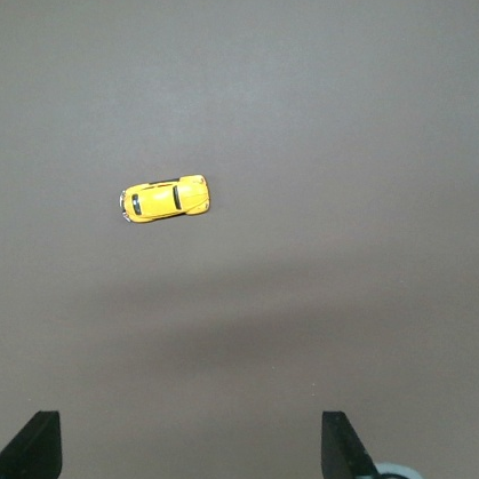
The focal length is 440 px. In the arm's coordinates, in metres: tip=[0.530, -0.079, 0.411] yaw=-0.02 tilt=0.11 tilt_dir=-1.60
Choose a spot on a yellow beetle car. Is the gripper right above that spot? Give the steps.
Yellow beetle car: pixel (154, 200)
Going straight down, the gripper lands at: (213, 234)
Error right in the image ~ -0.069 m
Error up in the image ~ 0.048 m
Image right, in the arm's axes = (cos(yaw), sin(yaw)) = (cos(-0.02), sin(-0.02)) = (1.000, -0.020)
Image up, in the arm's axes = (-sin(yaw), cos(yaw)) = (0.020, 1.000)
Move = error right * image right + error up * image up = -0.069 * (1.000, -0.020) + 0.048 * (0.020, 1.000) = (-0.068, 0.049) m
Target = tip + move = (0.530, -0.079) + (-0.068, 0.049) = (0.462, -0.030) m
Distance to move = sqrt((-0.068)**2 + 0.049**2) = 0.084 m
Lined up (within 0.02 m)? 0.084 >= 0.02, so no
